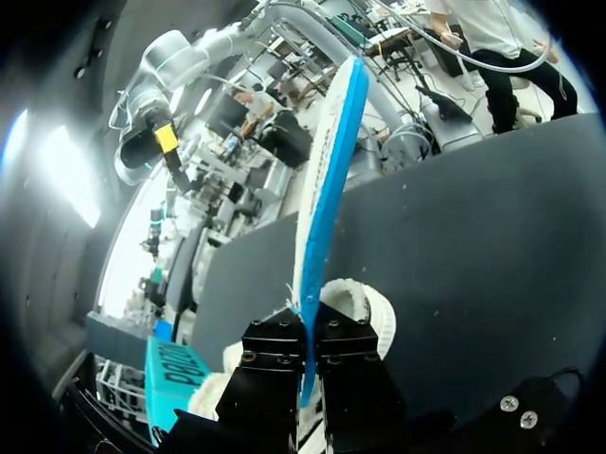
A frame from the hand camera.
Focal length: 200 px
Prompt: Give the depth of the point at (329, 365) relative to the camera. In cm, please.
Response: 6.3

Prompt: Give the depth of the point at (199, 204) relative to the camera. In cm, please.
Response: 358.2

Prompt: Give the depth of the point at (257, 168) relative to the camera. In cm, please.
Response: 201.7

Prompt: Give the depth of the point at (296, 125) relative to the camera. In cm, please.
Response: 215.9

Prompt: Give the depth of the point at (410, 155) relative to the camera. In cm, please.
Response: 90.5

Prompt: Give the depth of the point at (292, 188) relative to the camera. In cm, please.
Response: 213.1

